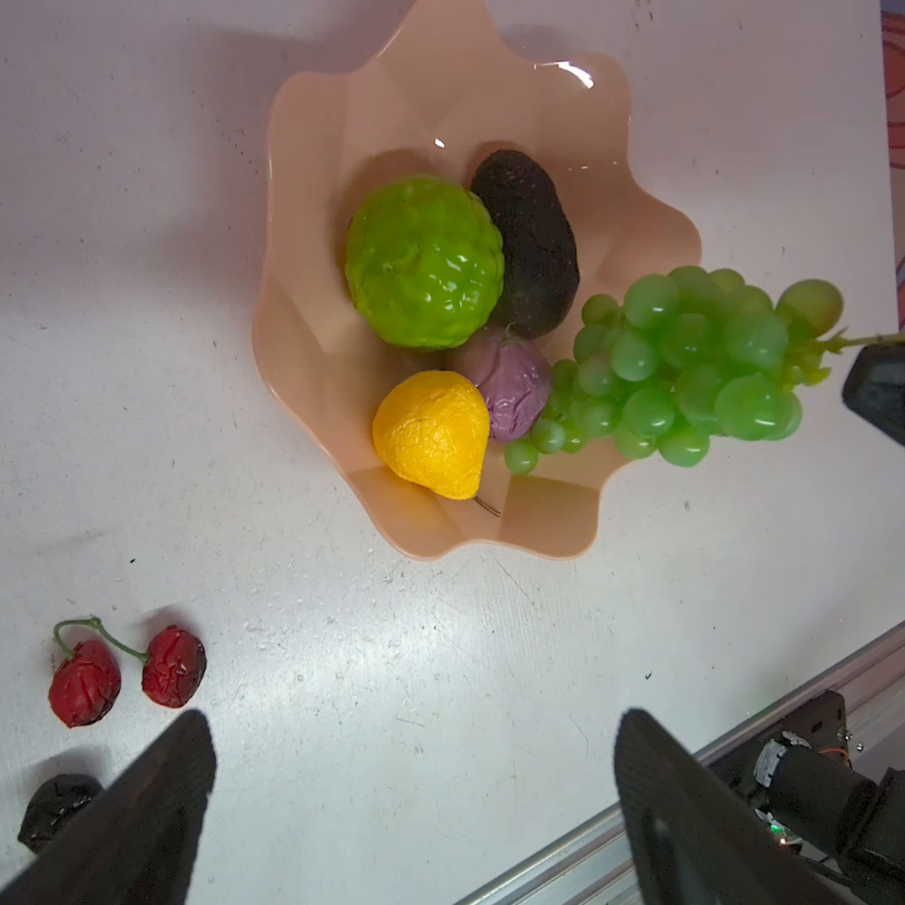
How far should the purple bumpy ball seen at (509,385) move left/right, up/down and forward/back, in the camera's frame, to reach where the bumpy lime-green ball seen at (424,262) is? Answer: 42mm to the left, then 45mm up, then 33mm back
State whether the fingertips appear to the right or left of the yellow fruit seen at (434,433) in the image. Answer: left
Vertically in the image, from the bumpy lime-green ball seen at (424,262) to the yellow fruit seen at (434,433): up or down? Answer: down
